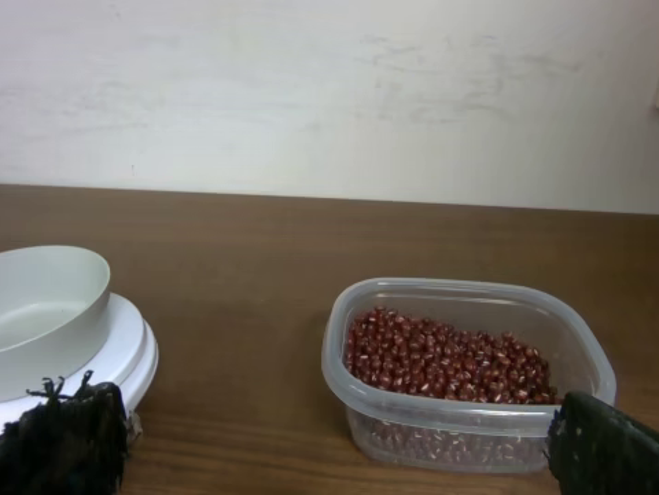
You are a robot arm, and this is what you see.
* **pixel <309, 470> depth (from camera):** 26.9 centimeters
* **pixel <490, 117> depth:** 55.2 centimeters
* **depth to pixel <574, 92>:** 52.5 centimeters
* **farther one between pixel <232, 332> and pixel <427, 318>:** pixel <232, 332>
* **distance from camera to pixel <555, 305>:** 28.8 centimeters
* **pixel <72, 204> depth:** 60.7 centimeters
